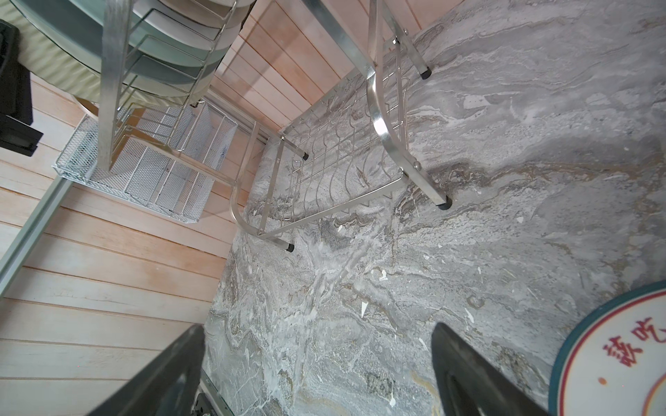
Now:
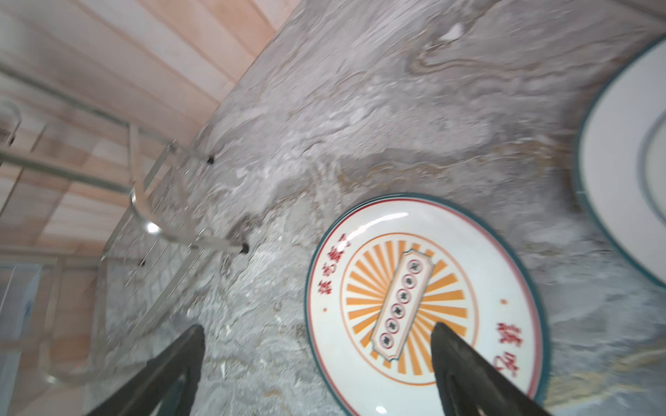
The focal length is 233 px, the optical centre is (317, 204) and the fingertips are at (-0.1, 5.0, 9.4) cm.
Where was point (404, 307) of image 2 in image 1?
out of view
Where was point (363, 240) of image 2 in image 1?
out of view
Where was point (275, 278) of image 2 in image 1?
[486, 267]
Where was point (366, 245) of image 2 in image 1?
out of view
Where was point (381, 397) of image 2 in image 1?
out of view
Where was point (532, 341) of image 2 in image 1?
out of view
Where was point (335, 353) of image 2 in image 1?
out of view
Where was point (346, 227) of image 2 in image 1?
out of view
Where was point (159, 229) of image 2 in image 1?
[387, 132]
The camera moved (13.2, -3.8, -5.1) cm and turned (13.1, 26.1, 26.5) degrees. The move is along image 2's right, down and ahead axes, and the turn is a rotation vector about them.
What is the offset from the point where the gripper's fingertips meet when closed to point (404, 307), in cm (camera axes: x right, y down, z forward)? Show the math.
Match in image 1: out of view, so can't triangulate
Depth by eye: about 21.8 cm
Right of the camera: about 8.3 cm
Down from the camera: about 9.1 cm
From the fingertips = (right, down, depth) - fingertips = (8.3, 9.1, 21.8) - (-0.1, 5.0, 9.4) = (8.4, 4.1, 12.4) cm
Between the fingers? no
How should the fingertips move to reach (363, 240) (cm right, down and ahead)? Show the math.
Match in image 1: out of view, so can't triangulate
Depth by eye: about 25.1 cm
Right of the camera: about 5.0 cm
Down from the camera: about 3.7 cm
From the fingertips = (right, down, depth) - fingertips = (5.0, 3.7, 25.1) - (-0.1, 5.0, 9.4) = (5.1, -1.3, 15.7) cm
Between the fingers? no
